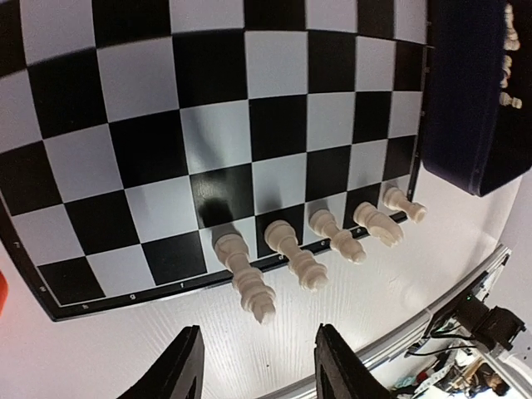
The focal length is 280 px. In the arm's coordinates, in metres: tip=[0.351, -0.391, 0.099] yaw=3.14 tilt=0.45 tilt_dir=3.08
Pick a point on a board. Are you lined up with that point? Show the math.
Board: pixel (185, 125)
Going straight down, the gripper lands at: (201, 240)
Gap right in the picture ≈ -0.002 m
Gap up in the picture ≈ 0.063 m
Picture right, in the arm's axes = (cos(yaw), sin(yaw)) = (cos(3.14), sin(3.14)) = (-1.000, 0.002)
Picture up, in the arm's axes = (-sin(yaw), cos(yaw)) = (-0.002, -1.000)
Move = gap right × picture right + gap up × picture up = -0.002 × (-1.000, 0.002) + 0.063 × (-0.002, -1.000) = (0.002, -0.063) m
Goal = tip + move = (0.351, -0.391) + (0.002, -0.063) = (0.353, -0.454) m
Distance to move = √(0.002² + (-0.063)²) = 0.063 m
Lined up (within 0.02 m)? 0.063 ≥ 0.02, so no
